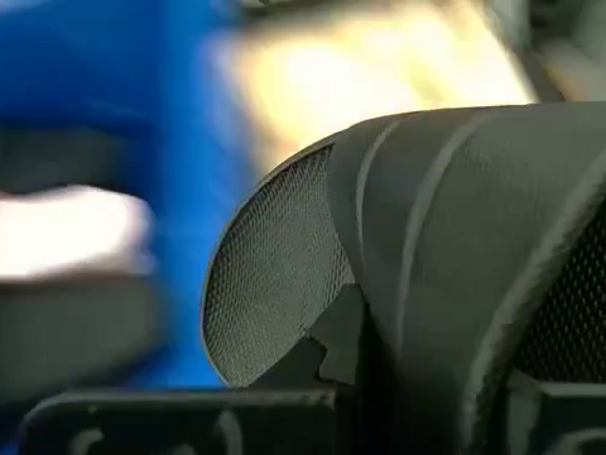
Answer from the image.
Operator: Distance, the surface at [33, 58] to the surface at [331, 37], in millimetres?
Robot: 324 millimetres.
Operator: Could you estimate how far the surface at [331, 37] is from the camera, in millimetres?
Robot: 511 millimetres.
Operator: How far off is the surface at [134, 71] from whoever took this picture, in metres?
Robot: 0.452 metres.
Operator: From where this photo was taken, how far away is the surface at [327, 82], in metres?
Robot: 0.487 metres.
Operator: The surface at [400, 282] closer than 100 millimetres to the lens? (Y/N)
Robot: Y.
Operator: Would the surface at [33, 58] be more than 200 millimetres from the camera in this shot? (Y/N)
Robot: Y.
